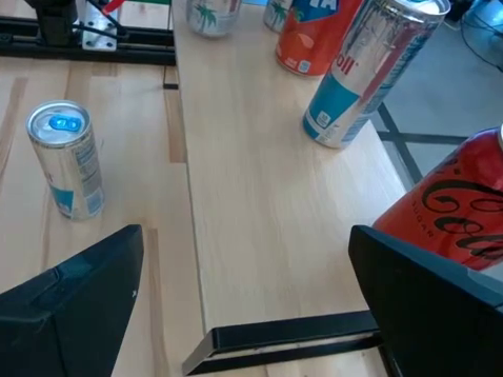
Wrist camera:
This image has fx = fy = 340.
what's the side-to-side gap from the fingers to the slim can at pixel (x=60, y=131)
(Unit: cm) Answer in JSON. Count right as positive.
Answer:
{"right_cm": -15.1}
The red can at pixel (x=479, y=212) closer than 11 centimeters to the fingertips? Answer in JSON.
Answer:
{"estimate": false}
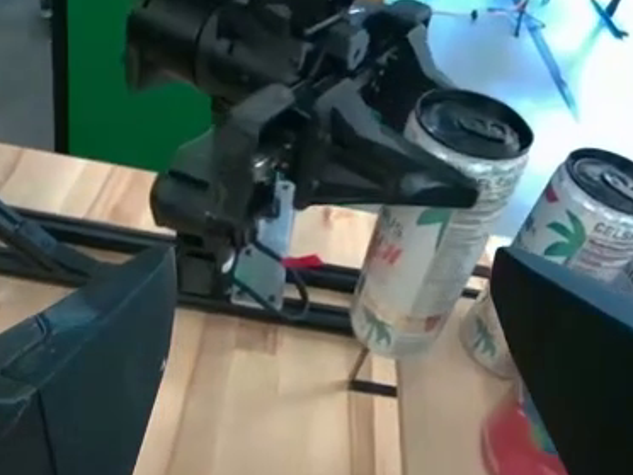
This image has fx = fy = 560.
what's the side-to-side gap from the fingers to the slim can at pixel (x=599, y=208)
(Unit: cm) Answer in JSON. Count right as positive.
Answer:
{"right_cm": 14.2}
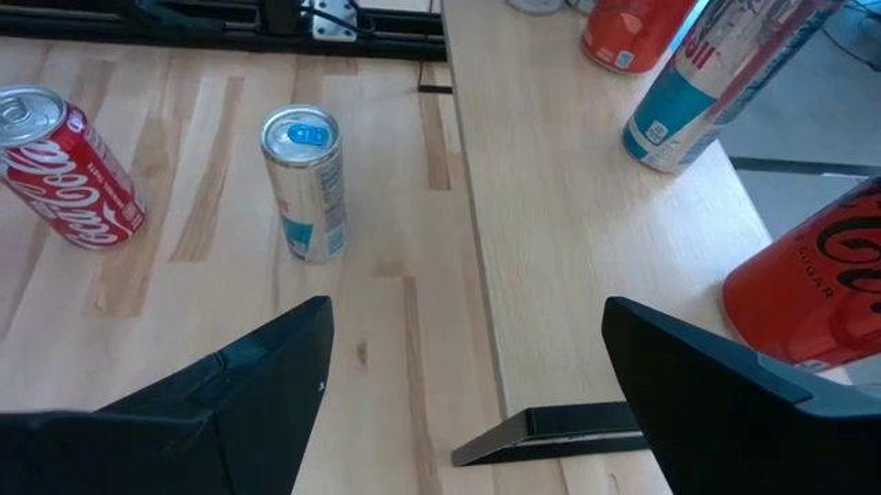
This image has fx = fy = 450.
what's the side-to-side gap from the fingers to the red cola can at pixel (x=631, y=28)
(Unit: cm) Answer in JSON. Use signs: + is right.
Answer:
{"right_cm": 12.7}
